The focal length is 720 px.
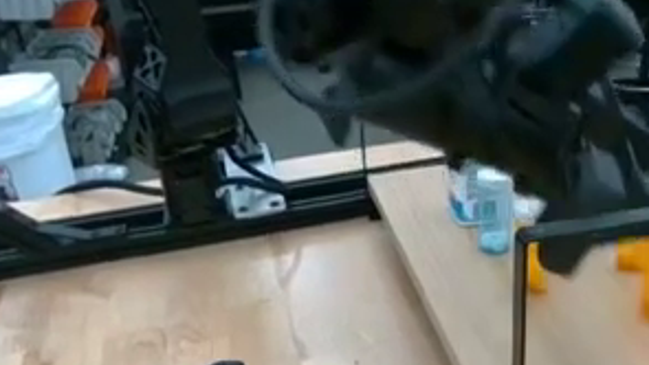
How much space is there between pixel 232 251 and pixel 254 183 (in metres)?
0.078

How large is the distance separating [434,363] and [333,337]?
0.268 ft

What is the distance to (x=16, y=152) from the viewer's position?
90.91 inches

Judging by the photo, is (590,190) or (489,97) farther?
(489,97)

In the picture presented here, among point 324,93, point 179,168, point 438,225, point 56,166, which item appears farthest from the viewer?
point 56,166

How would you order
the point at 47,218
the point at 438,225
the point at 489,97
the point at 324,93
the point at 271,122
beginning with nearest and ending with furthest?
the point at 489,97, the point at 324,93, the point at 438,225, the point at 47,218, the point at 271,122

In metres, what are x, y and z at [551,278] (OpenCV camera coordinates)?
(0.157, 0.066, 0.478)

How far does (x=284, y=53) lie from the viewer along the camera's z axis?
405mm

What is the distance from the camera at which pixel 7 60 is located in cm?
264.7

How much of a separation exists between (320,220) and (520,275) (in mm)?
430

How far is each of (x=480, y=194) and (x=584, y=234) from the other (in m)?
0.255

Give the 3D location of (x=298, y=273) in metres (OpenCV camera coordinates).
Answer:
(-0.022, 0.079, 0.612)

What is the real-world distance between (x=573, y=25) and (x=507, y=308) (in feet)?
0.612

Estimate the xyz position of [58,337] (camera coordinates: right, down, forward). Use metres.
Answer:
(-0.206, 0.122, 0.563)

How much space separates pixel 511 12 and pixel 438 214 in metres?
0.271

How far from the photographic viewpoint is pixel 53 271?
665 mm

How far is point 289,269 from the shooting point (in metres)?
0.621

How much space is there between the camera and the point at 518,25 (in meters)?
0.372

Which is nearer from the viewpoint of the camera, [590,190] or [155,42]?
[590,190]

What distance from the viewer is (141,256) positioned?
26.53 inches

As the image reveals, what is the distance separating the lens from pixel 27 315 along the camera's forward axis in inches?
23.63

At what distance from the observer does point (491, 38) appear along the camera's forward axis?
37.3cm

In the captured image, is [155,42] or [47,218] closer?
[155,42]
